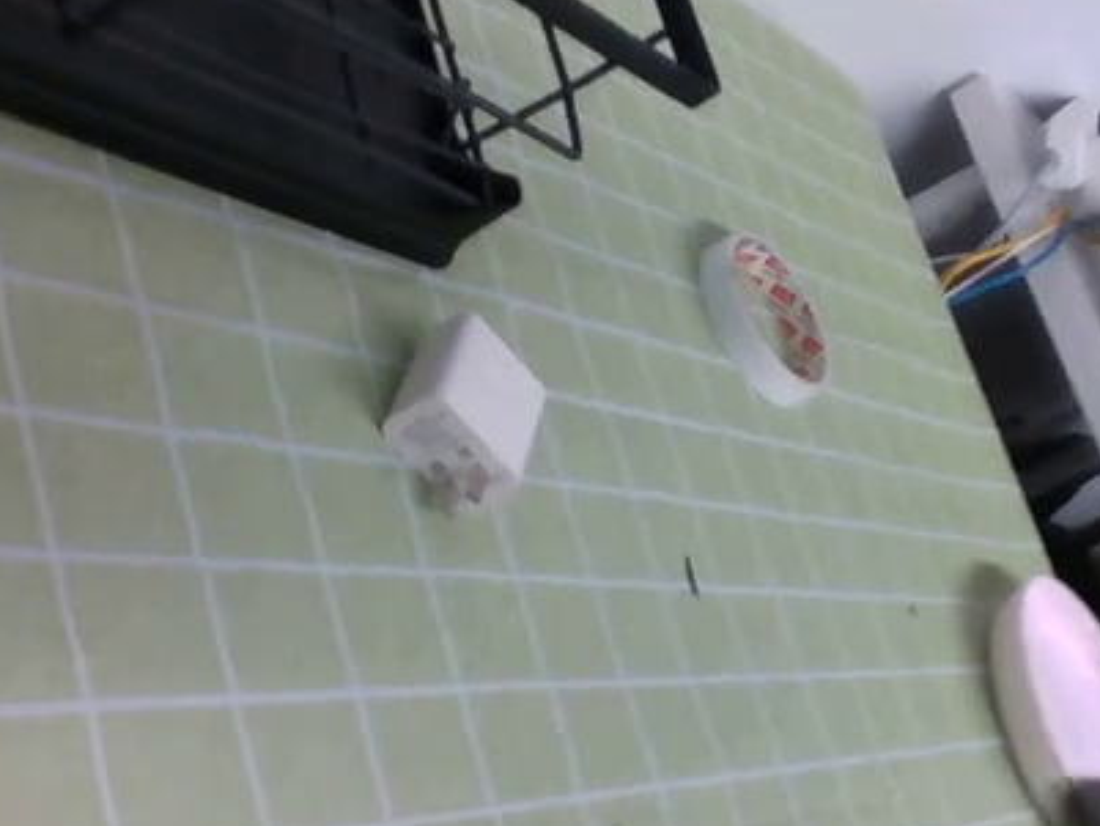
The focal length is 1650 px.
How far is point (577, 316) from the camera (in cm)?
69.5
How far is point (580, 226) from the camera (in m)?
0.735
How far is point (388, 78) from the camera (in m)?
0.594
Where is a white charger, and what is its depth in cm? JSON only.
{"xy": [464, 413], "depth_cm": 55.2}
